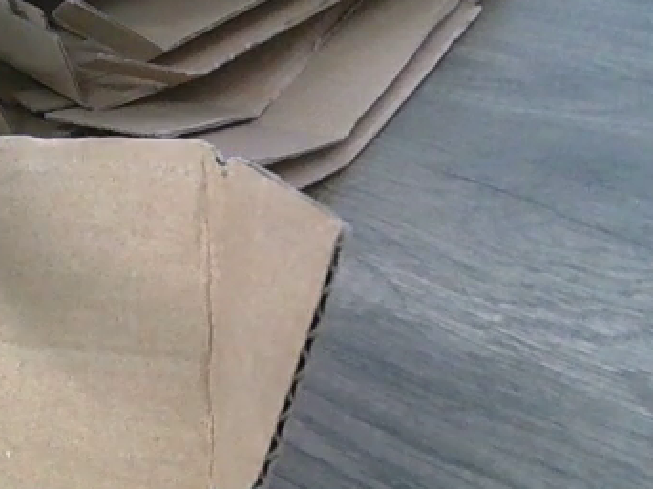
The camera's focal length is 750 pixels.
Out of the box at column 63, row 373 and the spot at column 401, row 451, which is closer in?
That's the box at column 63, row 373.
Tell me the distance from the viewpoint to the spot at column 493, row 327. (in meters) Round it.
About 0.22 m from the camera.
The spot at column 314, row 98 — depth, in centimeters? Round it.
Close to 30 cm.
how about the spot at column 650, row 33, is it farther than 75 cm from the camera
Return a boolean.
false
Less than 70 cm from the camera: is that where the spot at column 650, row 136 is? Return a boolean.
true
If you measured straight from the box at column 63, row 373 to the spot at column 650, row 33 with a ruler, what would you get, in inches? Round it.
It comes to 12 in.
